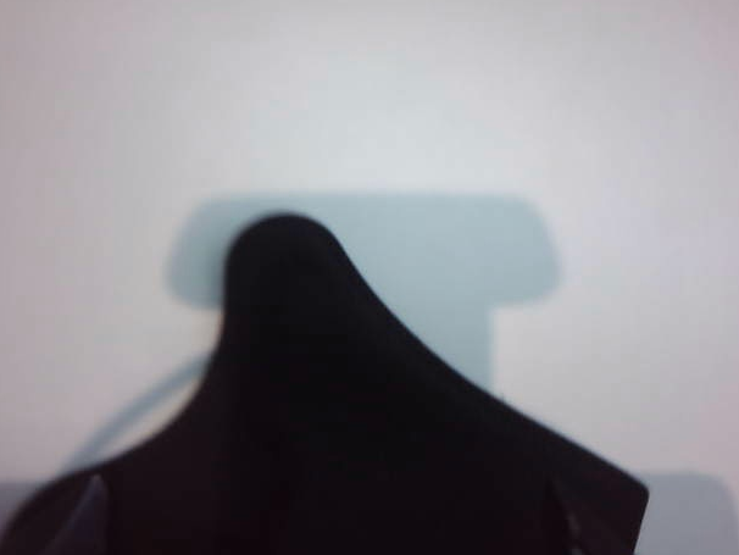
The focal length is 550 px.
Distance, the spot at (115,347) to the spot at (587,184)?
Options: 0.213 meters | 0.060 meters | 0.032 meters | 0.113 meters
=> 0.113 meters
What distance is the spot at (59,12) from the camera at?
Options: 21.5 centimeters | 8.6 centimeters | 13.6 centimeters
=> 13.6 centimeters
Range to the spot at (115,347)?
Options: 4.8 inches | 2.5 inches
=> 4.8 inches
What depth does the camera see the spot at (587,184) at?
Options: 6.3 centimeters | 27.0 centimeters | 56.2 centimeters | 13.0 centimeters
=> 13.0 centimeters
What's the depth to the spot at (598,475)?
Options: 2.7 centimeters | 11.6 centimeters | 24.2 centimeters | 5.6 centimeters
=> 11.6 centimeters
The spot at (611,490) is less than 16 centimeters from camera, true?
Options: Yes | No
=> Yes
